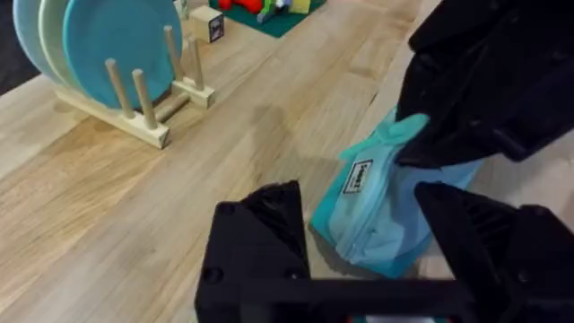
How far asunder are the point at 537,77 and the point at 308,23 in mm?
389

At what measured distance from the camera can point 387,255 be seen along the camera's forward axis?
8.26 inches

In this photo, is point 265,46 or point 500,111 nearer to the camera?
point 500,111

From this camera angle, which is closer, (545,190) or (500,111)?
(500,111)

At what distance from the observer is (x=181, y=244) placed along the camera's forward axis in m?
0.238

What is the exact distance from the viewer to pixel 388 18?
0.503 m

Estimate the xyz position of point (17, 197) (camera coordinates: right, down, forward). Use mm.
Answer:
(-203, 25, 248)

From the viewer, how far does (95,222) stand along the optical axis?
0.241 metres

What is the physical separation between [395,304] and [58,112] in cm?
33.4

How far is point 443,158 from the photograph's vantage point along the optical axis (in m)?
0.162

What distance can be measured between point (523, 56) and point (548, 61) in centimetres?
1.0

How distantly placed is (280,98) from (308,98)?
3.1 cm

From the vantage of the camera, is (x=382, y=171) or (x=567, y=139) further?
(x=567, y=139)

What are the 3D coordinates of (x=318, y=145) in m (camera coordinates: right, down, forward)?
(0.033, -0.018, 0.316)

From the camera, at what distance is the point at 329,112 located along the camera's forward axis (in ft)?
1.143

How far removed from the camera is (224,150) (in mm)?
300

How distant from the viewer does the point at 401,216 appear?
0.198 meters

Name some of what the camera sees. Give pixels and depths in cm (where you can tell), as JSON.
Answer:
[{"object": "wooden dish rack", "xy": [143, 113]}, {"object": "small white label", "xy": [362, 175], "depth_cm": 21.8}]
